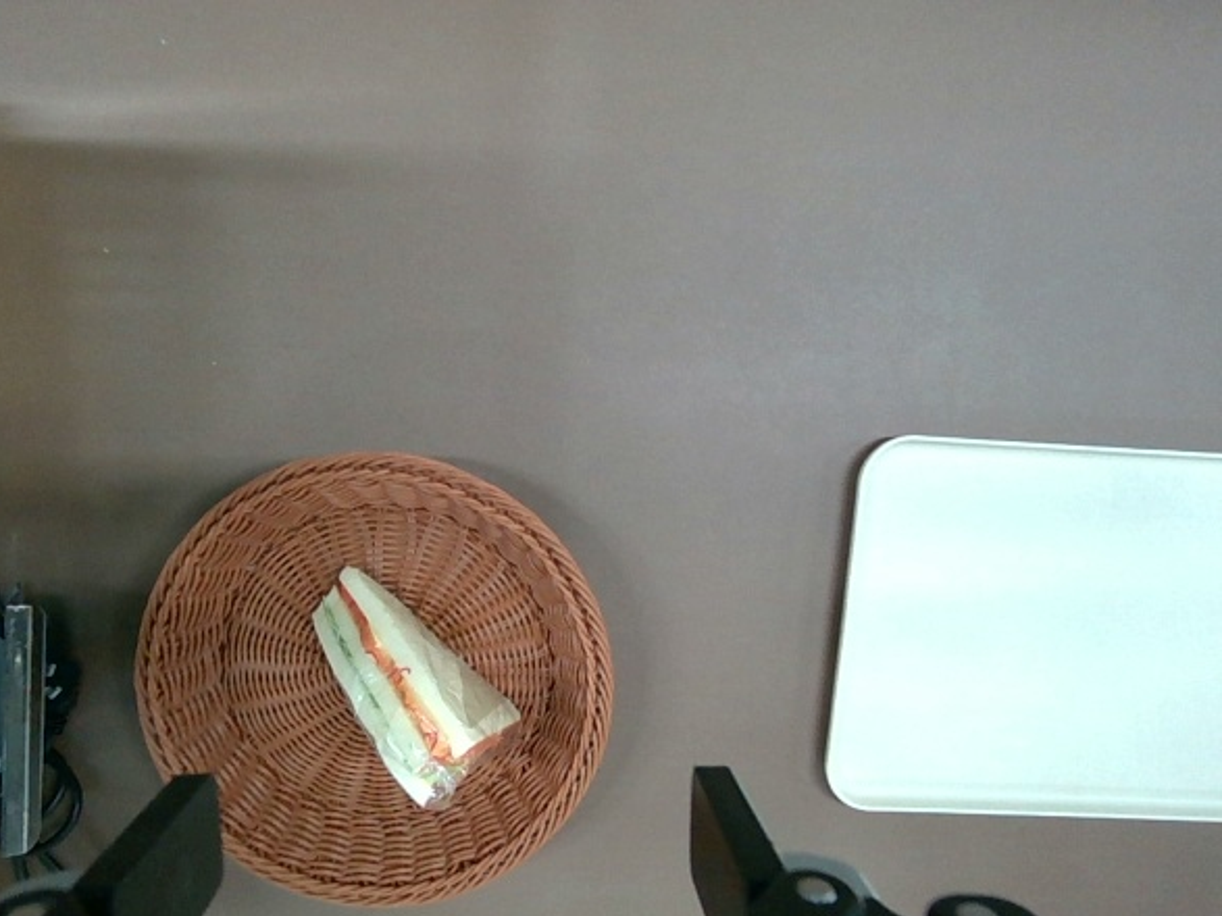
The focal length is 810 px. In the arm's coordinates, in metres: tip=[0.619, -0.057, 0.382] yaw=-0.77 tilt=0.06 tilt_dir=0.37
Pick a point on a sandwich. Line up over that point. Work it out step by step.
Sandwich: pixel (411, 688)
Going straight down, the gripper lands at: (525, 539)
Error right in the picture ≈ -0.064 m
Error up in the picture ≈ -0.078 m
Picture right, in the arm's axes = (cos(yaw), sin(yaw)) = (cos(-0.77), sin(-0.77)) = (0.718, -0.696)
Picture up, in the arm's axes = (-sin(yaw), cos(yaw)) = (0.696, 0.718)
Move = error right × picture right + error up × picture up = -0.064 × (0.718, -0.696) + (-0.078) × (0.696, 0.718) = (-0.100, -0.011) m
Target = tip + move = (0.619, -0.057) + (-0.100, -0.011) = (0.519, -0.068) m
Distance to move = √((-0.100)² + (-0.011)²) = 0.101 m
Lined up before the move (within 0.02 m)? 0.101 ≥ 0.02, so no
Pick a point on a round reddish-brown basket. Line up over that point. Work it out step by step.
Round reddish-brown basket: pixel (242, 602)
Going straight down, the gripper lands at: (525, 539)
Error right in the picture ≈ -0.187 m
Error up in the picture ≈ -0.046 m
Picture right, in the arm's axes = (cos(yaw), sin(yaw)) = (cos(-0.77), sin(-0.77)) = (0.718, -0.696)
Picture up, in the arm's axes = (-sin(yaw), cos(yaw)) = (0.696, 0.718)
Move = error right × picture right + error up × picture up = -0.187 × (0.718, -0.696) + (-0.046) × (0.696, 0.718) = (-0.166, 0.097) m
Target = tip + move = (0.619, -0.057) + (-0.166, 0.097) = (0.453, 0.040) m
Distance to move = √((-0.166)² + 0.097²) = 0.192 m
Lined up before the move (within 0.02 m)? 0.192 ≥ 0.02, so no
